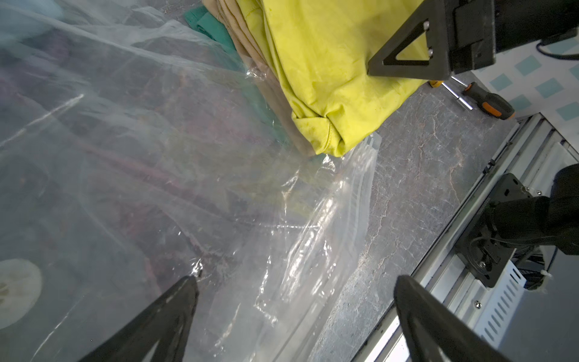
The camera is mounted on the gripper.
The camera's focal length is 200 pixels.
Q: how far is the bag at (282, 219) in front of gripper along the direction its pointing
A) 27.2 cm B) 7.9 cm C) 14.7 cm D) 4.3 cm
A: C)
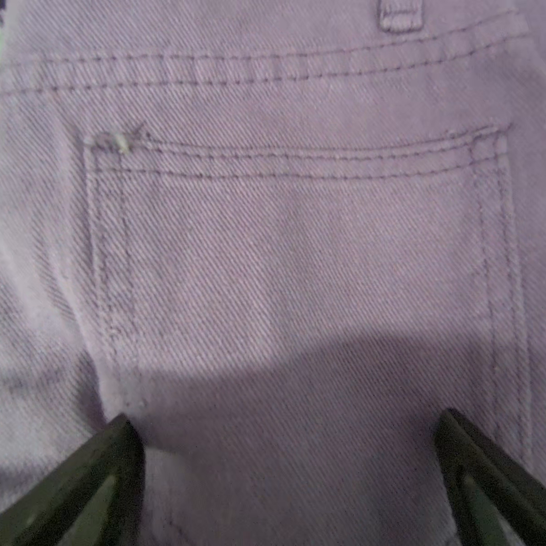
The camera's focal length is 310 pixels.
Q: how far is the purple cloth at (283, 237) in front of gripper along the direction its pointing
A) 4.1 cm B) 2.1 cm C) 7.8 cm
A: B)
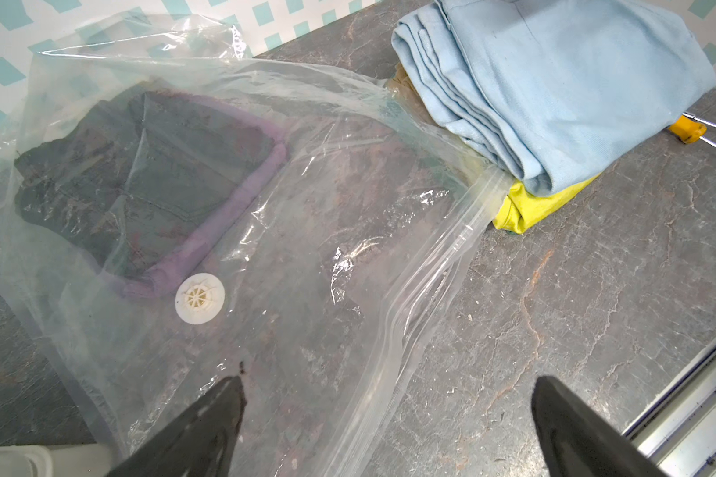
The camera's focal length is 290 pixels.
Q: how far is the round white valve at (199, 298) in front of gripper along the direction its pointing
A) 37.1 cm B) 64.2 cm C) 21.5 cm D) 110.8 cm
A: C)
